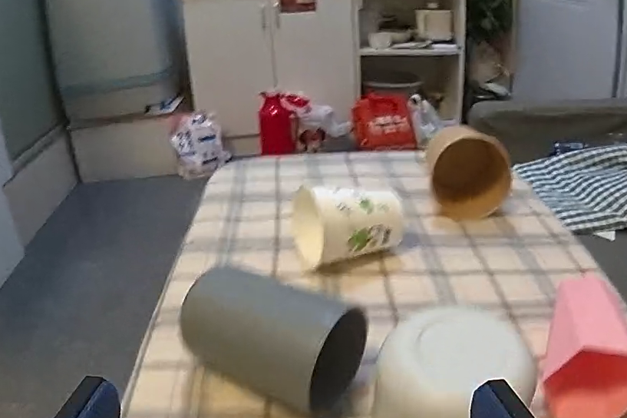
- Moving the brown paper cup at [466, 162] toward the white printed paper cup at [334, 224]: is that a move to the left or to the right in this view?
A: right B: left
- B
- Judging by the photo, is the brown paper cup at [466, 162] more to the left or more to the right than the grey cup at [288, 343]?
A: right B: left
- A
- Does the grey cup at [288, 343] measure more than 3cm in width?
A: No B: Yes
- B
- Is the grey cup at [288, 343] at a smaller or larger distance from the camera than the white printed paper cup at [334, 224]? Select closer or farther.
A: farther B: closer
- B
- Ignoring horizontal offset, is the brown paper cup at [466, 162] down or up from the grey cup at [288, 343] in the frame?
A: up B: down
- A
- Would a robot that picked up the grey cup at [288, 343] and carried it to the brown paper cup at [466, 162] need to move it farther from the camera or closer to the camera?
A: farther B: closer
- A
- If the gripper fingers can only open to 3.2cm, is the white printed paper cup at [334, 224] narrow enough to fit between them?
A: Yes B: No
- B
